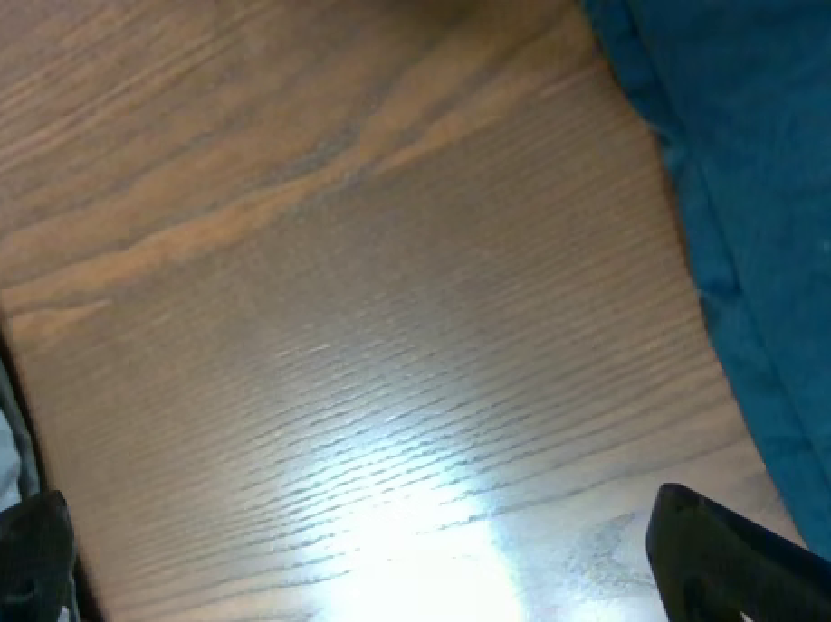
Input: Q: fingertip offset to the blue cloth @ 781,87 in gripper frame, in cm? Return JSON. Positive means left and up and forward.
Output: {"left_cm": -15.5, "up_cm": 6.1, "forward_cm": 15.9}
